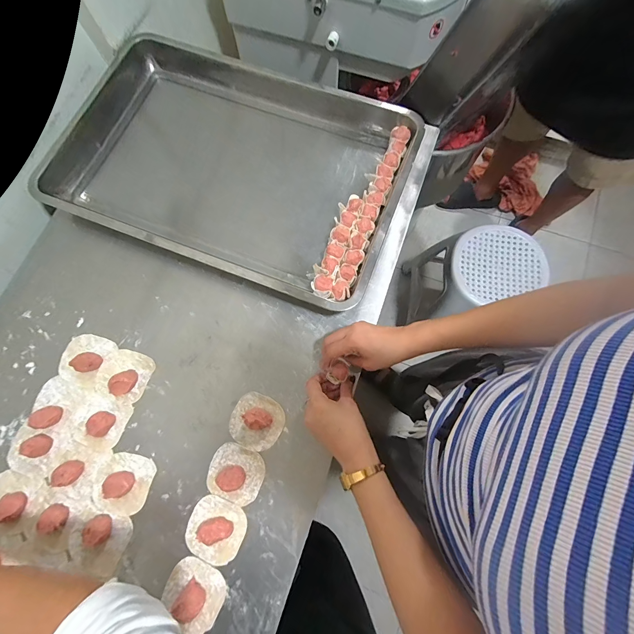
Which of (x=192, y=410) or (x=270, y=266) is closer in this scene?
(x=192, y=410)

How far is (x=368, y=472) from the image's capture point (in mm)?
363

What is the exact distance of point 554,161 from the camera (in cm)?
148.7

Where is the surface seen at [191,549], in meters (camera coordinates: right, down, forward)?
(-0.172, 0.317, 0.426)

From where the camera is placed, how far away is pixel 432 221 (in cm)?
140.4

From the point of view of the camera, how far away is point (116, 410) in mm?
472

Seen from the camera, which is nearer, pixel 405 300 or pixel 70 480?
pixel 70 480

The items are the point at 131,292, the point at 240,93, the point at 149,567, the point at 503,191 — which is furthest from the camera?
the point at 503,191

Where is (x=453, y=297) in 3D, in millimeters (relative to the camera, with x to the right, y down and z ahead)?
(399, -57, 916)

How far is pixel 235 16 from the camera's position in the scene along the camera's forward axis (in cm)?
71.4

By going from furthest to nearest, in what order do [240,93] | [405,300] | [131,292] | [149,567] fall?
[405,300] > [240,93] > [131,292] > [149,567]

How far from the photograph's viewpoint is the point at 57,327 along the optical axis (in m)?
0.507

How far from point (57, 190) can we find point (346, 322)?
55.1cm

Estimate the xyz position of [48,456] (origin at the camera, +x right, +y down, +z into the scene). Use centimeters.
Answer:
(-39.2, 20.4, 45.6)

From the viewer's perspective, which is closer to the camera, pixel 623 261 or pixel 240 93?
pixel 240 93

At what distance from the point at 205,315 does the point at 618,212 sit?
181.6cm

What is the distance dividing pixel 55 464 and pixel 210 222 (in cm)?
43.8

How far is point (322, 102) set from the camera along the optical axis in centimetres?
58.0

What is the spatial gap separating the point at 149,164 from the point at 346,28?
20.06 inches

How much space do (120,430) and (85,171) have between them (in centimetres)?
47.2

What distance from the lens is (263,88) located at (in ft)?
1.964

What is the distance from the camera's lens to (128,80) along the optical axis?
61.5 centimetres

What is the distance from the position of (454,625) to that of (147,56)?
0.964 m
